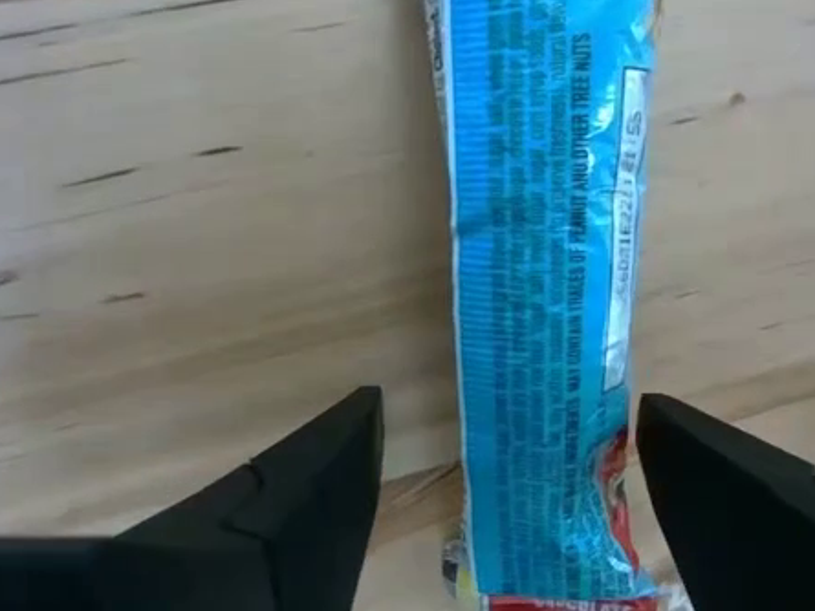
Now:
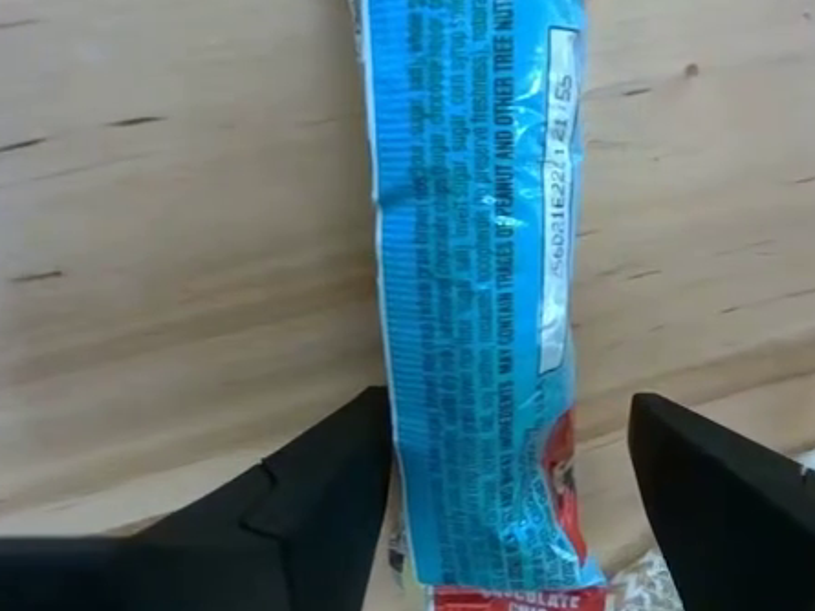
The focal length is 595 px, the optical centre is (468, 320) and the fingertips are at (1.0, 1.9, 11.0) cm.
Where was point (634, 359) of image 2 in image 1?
[680, 375]
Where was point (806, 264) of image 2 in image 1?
out of view
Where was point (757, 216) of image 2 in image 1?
[796, 238]
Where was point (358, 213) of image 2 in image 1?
[420, 238]
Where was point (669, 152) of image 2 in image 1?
[713, 178]
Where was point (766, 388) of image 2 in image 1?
[805, 403]
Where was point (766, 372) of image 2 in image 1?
[805, 387]
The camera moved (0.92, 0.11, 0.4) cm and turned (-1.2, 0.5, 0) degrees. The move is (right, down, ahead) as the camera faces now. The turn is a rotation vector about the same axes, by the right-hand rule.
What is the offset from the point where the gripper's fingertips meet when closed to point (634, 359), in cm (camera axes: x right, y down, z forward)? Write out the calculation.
Match in image 1: (680, 375)
Lens distortion: small
Without the rotation = (680, 375) rotated by (1.2, -0.5, 0) degrees = (674, 362)
Parallax in x = 674 - 634 = 40 px
Pixels from centre = 674 - 468 = 206 px
Depth = (focal length * move right - pixels from centre * move ahead) / parallax = (595 * 0.92 - 206 * 0.4) / 40 = (547.4 - 82.4) / 40 = 465 / 40 = 11.6 cm
Right of the camera = (x - centre x) * depth / focal length = (634 - 468) * 11.6 / 595 = 3.2 cm
Down from the camera = (y - centre y) * depth / focal length = (359 - 320) * 11.6 / 595 = 0.8 cm
Offset = (right, down, depth) - fingertips = (3.2, 0.8, 11.6) - (1.0, 1.9, 11.0) = (2.2, -1.1, 0.6) cm
Between the fingers? maybe
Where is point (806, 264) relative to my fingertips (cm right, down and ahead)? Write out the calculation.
Match in image 1: out of view, so can't triangulate
Depth ~ 12.5 cm
Right of the camera = (x - centre x) * depth / focal length = (806 - 468) * 12.5 / 595 = 7.1 cm
Down from the camera = (y - centre y) * depth / focal length = (264 - 320) * 12.5 / 595 = -1.2 cm
Offset = (right, down, depth) - fingertips = (7.1, -1.2, 12.5) - (1.0, 1.9, 11.0) = (6.1, -3.1, 1.5) cm
Between the fingers? no
